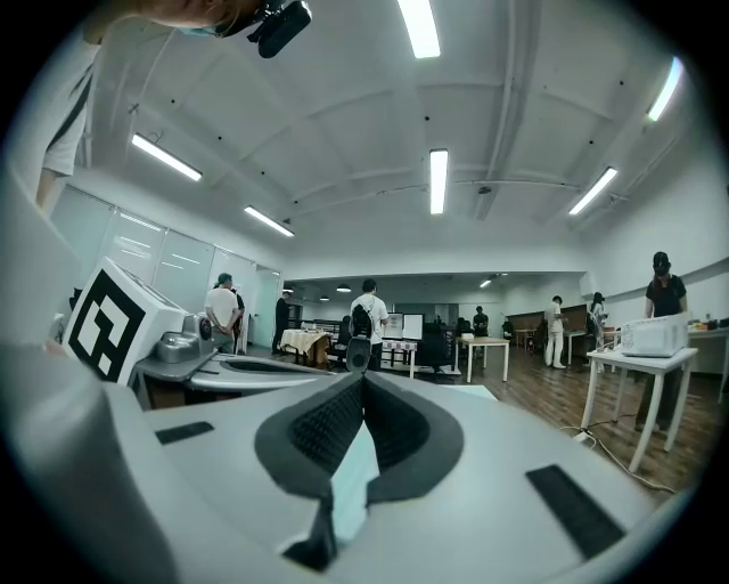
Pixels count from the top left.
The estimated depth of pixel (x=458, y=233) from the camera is 3.48 m.
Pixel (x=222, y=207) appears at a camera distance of 3.06 m.
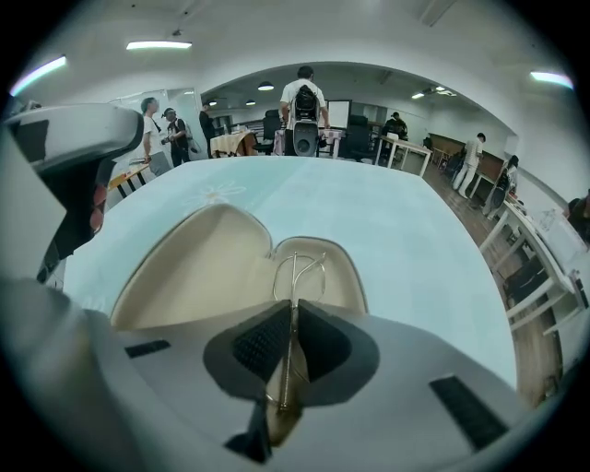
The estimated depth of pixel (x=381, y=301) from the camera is 0.12 m.
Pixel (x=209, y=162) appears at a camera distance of 0.55 m.
